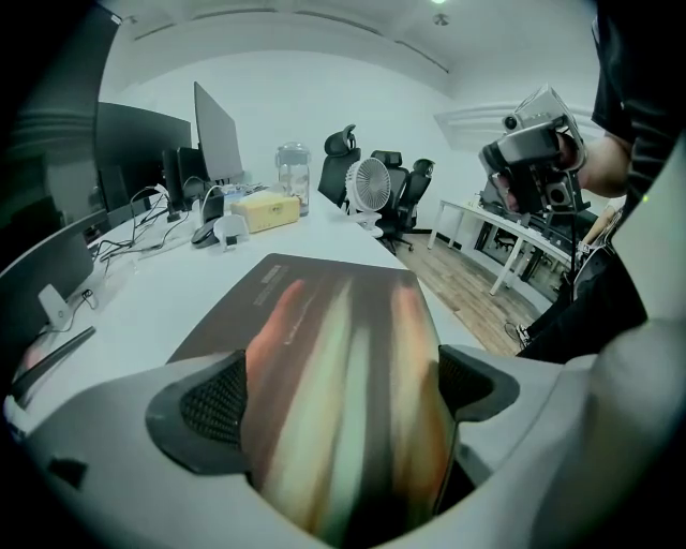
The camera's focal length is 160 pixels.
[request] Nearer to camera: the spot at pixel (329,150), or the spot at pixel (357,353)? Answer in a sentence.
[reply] Looking at the spot at pixel (329,150) and the spot at pixel (357,353), what sits nearer the lens is the spot at pixel (357,353).
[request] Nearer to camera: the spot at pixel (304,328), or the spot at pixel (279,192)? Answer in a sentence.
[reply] Looking at the spot at pixel (304,328) and the spot at pixel (279,192), what sits nearer the lens is the spot at pixel (304,328).
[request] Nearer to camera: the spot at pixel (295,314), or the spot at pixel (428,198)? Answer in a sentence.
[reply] Looking at the spot at pixel (295,314) and the spot at pixel (428,198), what sits nearer the lens is the spot at pixel (295,314).
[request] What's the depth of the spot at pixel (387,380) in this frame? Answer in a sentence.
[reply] The camera sees the spot at pixel (387,380) at a depth of 9.5 centimetres.
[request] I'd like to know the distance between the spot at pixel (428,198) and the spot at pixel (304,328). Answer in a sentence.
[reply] The distance of the spot at pixel (428,198) from the spot at pixel (304,328) is about 309.3 centimetres.
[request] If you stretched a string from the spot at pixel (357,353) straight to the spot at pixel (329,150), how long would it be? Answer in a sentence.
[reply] Taking depth into account, the spot at pixel (357,353) and the spot at pixel (329,150) are 118.0 centimetres apart.
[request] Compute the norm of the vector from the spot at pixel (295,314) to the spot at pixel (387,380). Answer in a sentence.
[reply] Going straight from the spot at pixel (295,314) to the spot at pixel (387,380) covers 9.0 centimetres.
